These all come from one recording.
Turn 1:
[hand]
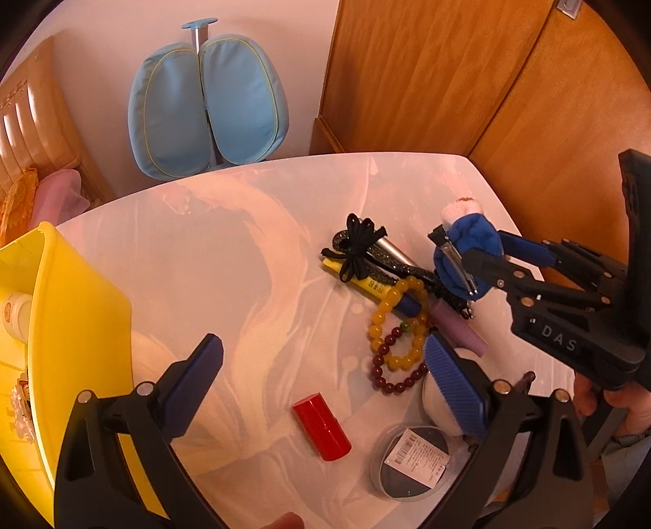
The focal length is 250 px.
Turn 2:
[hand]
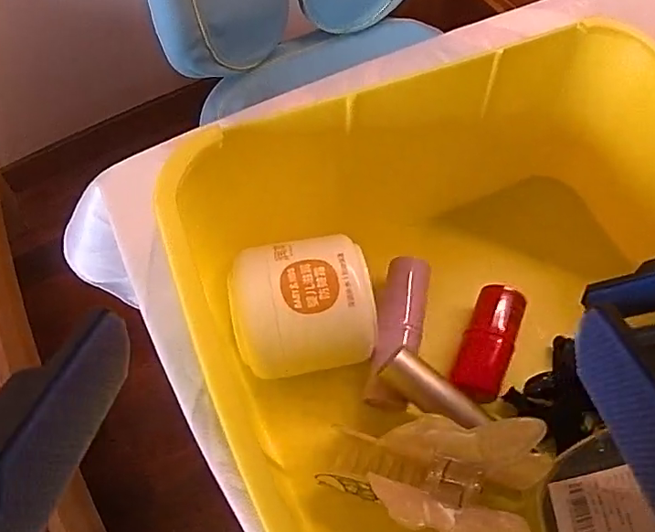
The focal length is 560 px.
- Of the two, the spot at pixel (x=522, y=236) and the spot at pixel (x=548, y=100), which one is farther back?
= spot at pixel (x=522, y=236)
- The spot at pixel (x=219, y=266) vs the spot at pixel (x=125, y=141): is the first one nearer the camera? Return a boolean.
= True
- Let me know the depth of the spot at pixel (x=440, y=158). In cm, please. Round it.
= 26
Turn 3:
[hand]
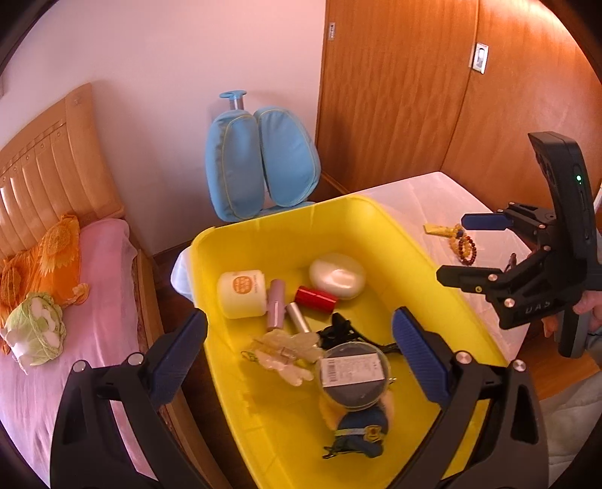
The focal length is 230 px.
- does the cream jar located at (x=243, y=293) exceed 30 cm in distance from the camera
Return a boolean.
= False
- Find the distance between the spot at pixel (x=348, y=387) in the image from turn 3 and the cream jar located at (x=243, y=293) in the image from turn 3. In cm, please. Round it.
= 15
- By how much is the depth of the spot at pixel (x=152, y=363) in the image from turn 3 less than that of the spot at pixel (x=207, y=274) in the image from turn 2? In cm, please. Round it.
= 15
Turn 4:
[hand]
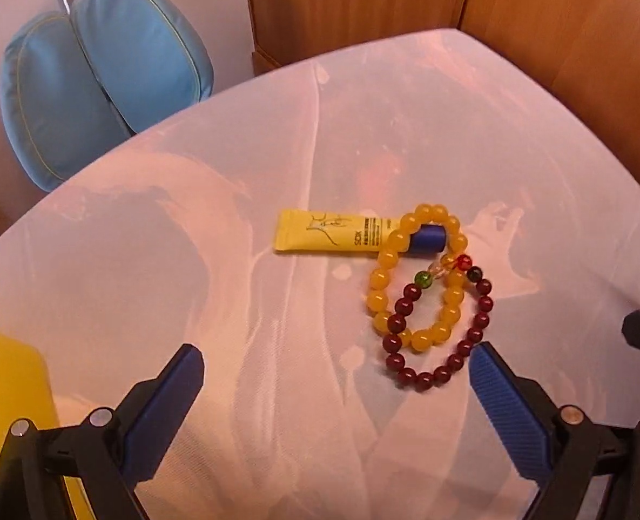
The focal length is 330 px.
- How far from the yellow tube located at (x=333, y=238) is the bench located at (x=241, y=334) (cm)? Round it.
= 8
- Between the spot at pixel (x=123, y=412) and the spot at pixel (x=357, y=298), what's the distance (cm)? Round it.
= 14
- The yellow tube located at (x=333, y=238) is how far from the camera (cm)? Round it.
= 19
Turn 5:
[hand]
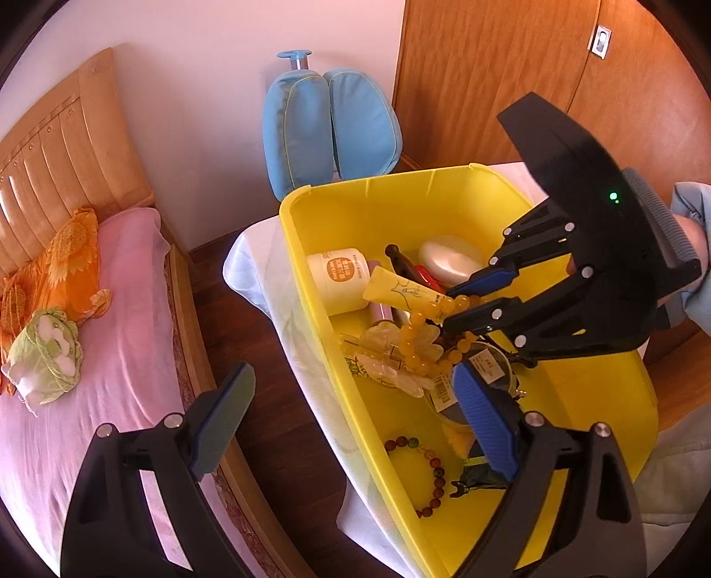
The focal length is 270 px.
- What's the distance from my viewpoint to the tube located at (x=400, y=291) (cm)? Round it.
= 20
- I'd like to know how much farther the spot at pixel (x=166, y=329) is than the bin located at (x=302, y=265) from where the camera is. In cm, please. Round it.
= 42
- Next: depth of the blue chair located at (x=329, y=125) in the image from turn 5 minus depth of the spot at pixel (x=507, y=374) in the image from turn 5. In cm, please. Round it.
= 47
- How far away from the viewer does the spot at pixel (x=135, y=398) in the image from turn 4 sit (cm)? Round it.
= 8
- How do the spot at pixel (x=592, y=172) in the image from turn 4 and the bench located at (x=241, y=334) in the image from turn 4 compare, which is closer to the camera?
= bench located at (x=241, y=334) in the image from turn 4
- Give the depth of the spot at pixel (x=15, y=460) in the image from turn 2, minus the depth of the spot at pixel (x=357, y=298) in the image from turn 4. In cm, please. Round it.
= -11
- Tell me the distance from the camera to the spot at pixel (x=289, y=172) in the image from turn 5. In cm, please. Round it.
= 64
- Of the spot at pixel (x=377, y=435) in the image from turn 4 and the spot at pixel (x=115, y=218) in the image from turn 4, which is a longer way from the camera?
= spot at pixel (x=115, y=218) in the image from turn 4
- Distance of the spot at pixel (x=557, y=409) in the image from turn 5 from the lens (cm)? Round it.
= 22
